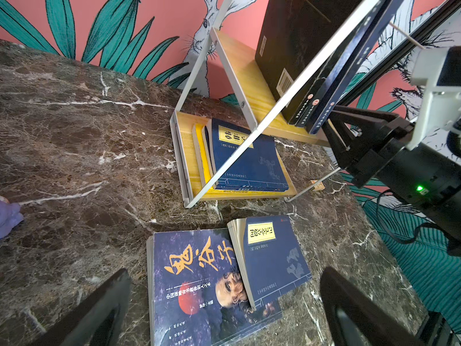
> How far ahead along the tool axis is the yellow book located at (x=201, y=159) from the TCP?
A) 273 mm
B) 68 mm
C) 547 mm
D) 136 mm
A
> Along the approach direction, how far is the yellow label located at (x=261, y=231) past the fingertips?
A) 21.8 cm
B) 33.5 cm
A
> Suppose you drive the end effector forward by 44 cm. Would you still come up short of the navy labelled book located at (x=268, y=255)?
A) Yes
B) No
B
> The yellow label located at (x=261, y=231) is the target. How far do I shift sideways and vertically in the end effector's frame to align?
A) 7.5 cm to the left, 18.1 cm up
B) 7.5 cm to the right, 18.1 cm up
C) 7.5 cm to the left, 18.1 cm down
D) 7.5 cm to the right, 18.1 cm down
D
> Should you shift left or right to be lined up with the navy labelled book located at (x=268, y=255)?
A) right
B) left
A
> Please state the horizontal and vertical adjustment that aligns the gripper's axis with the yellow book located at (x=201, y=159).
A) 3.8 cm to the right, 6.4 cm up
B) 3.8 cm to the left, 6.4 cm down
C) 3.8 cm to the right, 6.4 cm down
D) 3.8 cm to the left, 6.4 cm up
B
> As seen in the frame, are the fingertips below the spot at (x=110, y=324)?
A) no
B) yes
A
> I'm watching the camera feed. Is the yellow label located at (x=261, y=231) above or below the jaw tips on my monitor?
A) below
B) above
B
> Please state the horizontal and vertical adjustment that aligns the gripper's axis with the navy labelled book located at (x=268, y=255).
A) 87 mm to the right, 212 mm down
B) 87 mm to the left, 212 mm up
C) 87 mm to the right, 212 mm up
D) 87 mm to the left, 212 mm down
A
